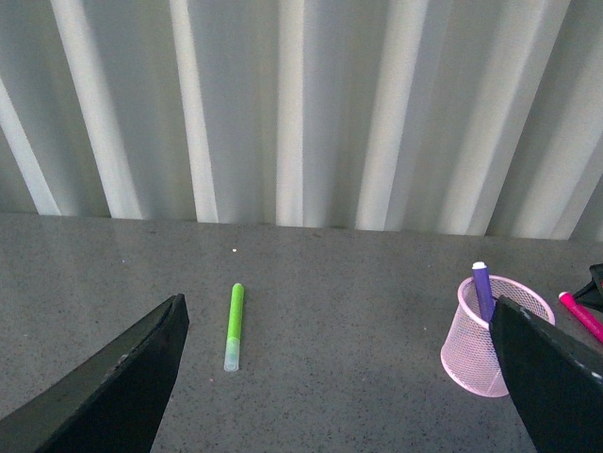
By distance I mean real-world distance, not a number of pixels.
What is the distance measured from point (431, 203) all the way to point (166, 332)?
2.208 ft

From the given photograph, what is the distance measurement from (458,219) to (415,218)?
74mm

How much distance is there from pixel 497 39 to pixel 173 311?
1.996 ft

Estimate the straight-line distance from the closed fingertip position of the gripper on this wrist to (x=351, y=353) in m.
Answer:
0.362

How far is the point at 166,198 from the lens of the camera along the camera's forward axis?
0.696m

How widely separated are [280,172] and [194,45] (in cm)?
22.6

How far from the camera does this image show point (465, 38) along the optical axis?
535 millimetres

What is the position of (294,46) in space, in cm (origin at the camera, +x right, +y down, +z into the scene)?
(-1.0, -25.4, 51.4)

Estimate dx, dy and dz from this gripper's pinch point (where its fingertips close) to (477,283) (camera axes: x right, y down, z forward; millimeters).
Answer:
(179, 34, 299)

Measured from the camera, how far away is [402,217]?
0.681 meters

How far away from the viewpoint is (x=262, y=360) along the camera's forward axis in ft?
1.390

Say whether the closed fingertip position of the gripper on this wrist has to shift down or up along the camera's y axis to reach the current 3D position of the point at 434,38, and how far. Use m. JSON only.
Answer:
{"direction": "up", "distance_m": 0.287}

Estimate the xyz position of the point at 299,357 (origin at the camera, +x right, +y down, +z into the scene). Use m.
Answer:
(-0.003, 0.143, 0.430)

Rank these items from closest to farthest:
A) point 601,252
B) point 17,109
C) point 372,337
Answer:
point 372,337, point 17,109, point 601,252

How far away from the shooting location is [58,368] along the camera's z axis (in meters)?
0.403

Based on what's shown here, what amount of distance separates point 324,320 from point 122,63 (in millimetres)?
467

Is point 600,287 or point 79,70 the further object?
point 79,70

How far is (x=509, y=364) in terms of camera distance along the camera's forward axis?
9.2cm

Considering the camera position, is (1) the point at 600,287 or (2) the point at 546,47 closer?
(1) the point at 600,287

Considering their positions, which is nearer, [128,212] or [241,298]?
[241,298]

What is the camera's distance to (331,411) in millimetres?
374

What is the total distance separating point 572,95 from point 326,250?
44.1 cm

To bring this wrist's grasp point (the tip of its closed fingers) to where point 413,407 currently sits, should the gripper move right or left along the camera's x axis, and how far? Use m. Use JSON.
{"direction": "right", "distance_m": 0.106}

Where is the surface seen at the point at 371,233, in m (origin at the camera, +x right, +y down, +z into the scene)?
(0.126, 0.003, 0.674)

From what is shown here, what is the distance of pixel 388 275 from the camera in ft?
1.873

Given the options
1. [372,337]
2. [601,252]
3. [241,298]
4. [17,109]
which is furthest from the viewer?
[601,252]

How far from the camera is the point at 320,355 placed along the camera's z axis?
1.424 ft
